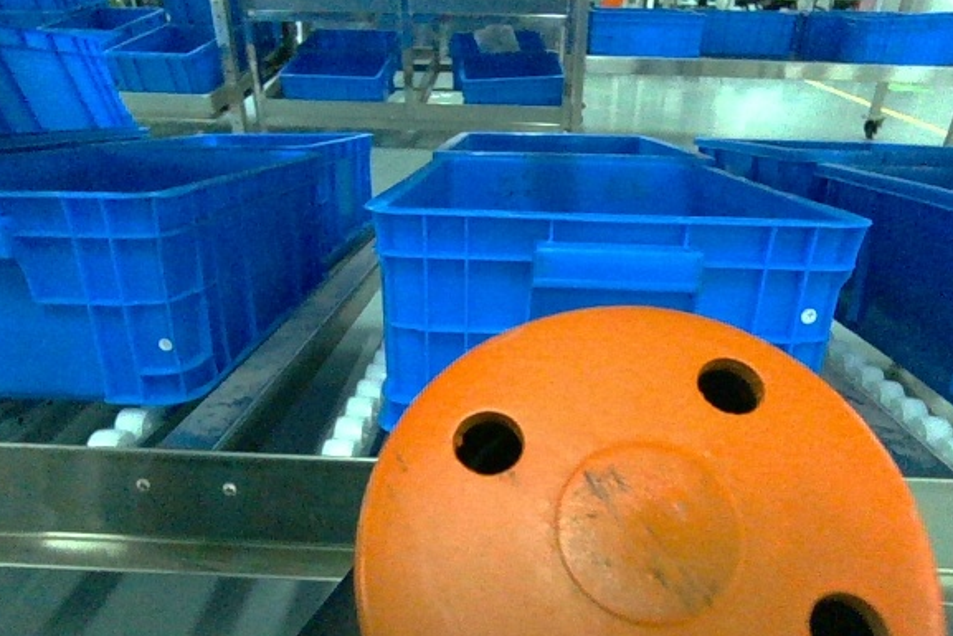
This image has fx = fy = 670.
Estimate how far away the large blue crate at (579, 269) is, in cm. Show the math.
True size ≈ 30.7 cm
Edge pixels: (384, 296), (863, 230)
Apparent size = sqrt((863 - 384)^2 + (296 - 230)^2) = 484 px
Depth = focal length * true size / apparent size = 670 * 30.7 / 484 = 42.5 cm
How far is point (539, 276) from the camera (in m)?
0.412
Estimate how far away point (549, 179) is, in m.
0.809
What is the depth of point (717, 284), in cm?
42.5
